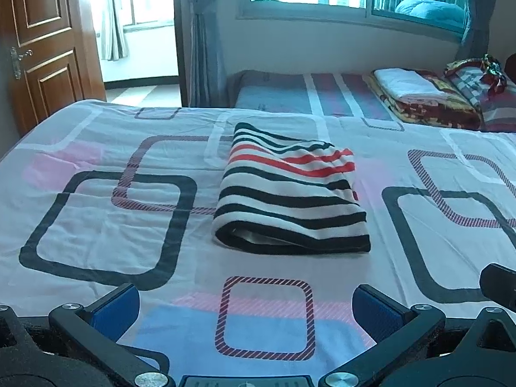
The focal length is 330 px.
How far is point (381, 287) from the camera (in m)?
0.386
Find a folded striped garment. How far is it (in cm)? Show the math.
Position in the image: (290, 195)
Opposite edges: (221, 181), (366, 216)
Size in the image = sqrt((366 - 221)^2 + (216 - 181)^2) = 149 px
True size ≈ 20.4 cm
Distance = focal length * true size / size in the image = 330 * 20.4 / 149 = 45.2 cm
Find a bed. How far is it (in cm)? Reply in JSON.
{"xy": [29, 221], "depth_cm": 44.0}
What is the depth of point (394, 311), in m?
0.106
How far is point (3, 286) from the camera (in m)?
0.357
